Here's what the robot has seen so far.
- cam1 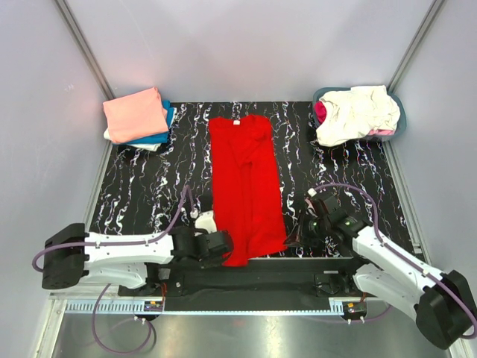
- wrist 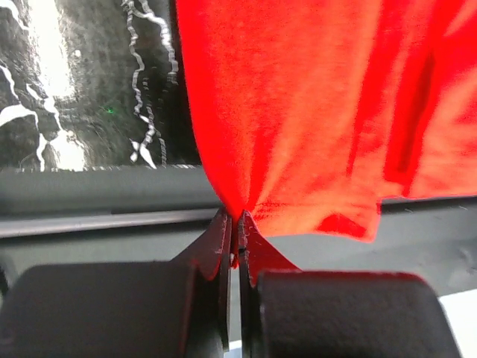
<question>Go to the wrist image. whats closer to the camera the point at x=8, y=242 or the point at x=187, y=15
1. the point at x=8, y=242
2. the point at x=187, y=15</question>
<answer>2. the point at x=187, y=15</answer>
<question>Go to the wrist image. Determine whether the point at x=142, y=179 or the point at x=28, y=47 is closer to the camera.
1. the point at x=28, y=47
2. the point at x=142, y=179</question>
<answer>1. the point at x=28, y=47</answer>
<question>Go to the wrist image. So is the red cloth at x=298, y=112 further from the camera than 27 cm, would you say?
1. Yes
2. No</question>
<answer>2. No</answer>
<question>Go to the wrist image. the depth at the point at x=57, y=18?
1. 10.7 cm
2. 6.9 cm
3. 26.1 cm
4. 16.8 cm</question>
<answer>1. 10.7 cm</answer>
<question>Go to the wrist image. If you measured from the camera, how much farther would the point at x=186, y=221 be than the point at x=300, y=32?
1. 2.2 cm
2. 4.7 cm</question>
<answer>2. 4.7 cm</answer>
